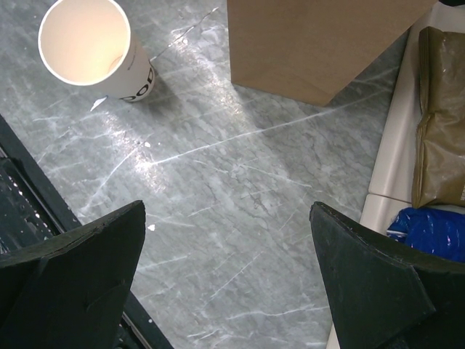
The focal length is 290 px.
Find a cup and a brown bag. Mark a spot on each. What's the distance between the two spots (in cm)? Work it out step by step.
Cup: pixel (89, 47), depth: about 31.8 cm
Brown bag: pixel (439, 163), depth: about 29.6 cm
Offset across the image: about 40.0 cm
Depth offset = 31.8 - 29.6 = 2.2 cm
Distance = sqrt(offset across the image^2 + depth offset^2) = sqrt(40.0^2 + 2.2^2) = 40.1 cm
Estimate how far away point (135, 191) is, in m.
0.37
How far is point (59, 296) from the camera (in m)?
0.08
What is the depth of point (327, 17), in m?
0.18
